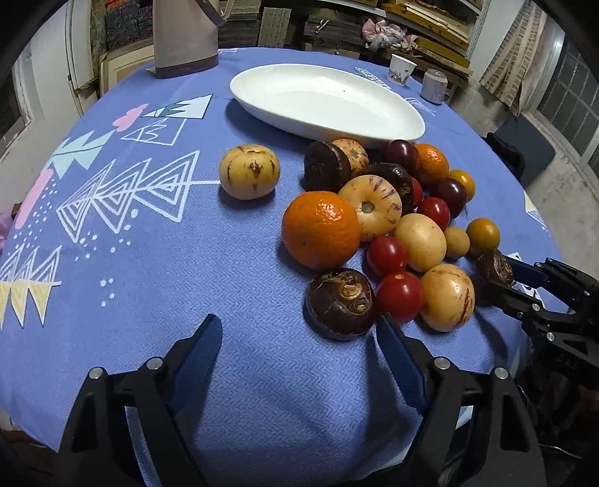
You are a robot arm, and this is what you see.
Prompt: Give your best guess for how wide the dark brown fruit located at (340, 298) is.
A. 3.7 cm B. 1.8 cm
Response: A. 3.7 cm

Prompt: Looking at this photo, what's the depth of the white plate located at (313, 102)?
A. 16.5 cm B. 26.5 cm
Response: B. 26.5 cm

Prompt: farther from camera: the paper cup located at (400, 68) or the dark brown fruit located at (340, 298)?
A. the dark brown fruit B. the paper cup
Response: B. the paper cup

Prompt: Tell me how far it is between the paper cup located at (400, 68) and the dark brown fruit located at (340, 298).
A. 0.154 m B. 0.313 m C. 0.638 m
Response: C. 0.638 m

